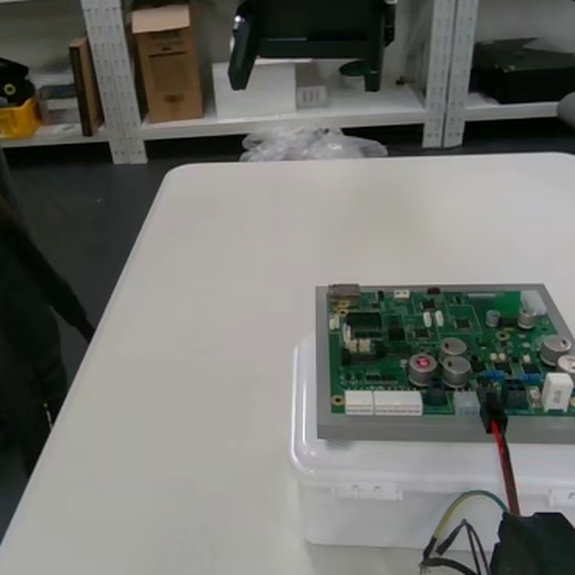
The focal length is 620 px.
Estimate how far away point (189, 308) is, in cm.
79.7
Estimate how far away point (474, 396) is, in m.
0.414
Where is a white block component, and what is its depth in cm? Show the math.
Position in the image: (555, 392)
Edge pixels: (557, 372), (557, 410)
Span in the image = 410 - 372 = 38 px
True span: about 2.6 cm
Depth = focal length * true span / span in the image = 620 * 2.6 / 38 = 42.4 cm
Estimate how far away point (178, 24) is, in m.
2.578
